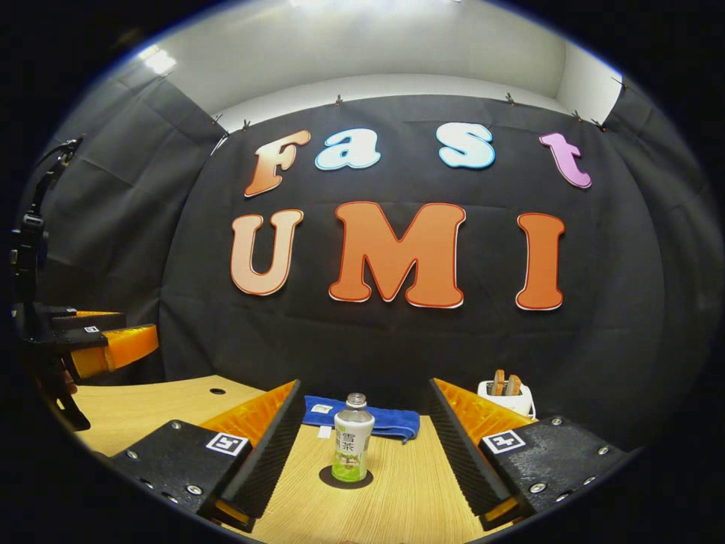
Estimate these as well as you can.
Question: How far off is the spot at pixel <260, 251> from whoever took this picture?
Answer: ~70.3 cm

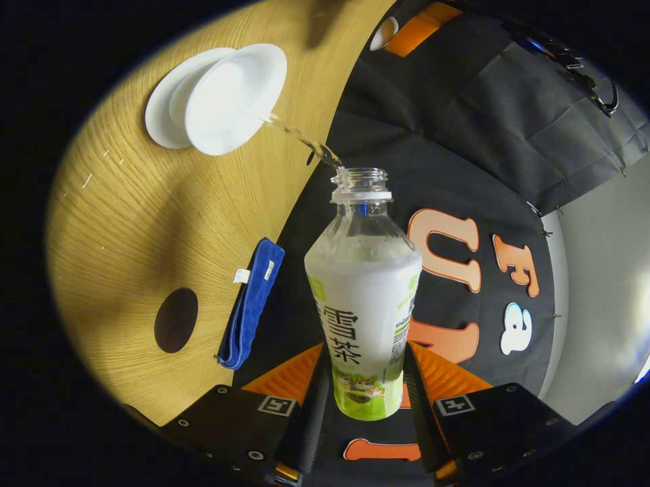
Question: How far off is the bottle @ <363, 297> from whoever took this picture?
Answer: ~7.9 cm

